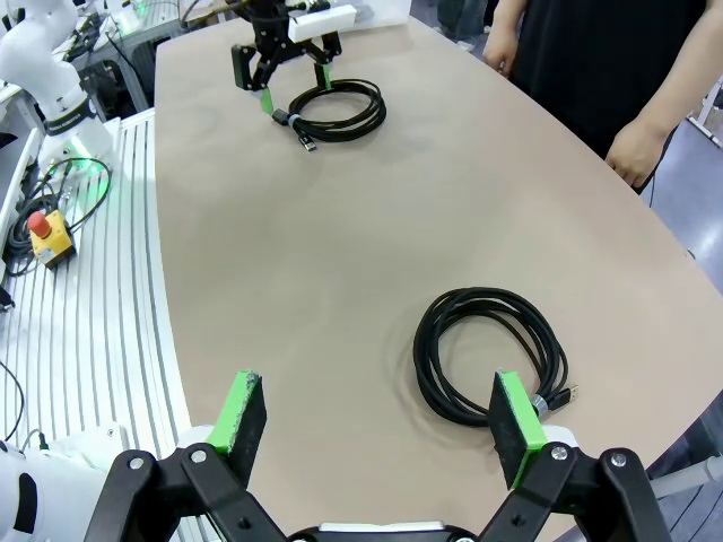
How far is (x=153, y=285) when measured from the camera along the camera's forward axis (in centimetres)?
58.6

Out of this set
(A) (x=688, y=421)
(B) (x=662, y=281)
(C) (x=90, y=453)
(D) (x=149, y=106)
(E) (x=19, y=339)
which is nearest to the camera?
(A) (x=688, y=421)

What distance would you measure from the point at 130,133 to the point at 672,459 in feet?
6.100

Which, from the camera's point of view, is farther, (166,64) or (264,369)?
(166,64)

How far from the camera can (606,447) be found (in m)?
0.291

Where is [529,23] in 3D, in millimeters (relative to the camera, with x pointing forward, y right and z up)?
(647, 328, 507)

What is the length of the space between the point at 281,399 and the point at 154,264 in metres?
0.409

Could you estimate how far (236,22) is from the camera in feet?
2.864

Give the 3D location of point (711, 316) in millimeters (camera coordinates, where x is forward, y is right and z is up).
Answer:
(353, 410, -44)

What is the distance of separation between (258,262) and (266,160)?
0.559 feet

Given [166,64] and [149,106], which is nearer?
[166,64]

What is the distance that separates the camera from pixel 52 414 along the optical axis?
0.457 metres

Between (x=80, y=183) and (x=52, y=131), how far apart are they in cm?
14.4

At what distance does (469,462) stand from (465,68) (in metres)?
0.648

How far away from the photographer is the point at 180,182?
503mm

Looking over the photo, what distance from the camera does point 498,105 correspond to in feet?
1.901

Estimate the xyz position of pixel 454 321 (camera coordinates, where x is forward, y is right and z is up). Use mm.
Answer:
(366, 84, -38)

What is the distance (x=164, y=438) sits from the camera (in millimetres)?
447

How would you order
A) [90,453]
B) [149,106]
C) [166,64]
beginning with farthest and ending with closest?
1. [149,106]
2. [166,64]
3. [90,453]

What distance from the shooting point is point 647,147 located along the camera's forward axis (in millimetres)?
542

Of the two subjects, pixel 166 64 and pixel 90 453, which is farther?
pixel 166 64

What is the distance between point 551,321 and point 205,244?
377mm

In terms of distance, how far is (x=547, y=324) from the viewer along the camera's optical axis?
0.339 m
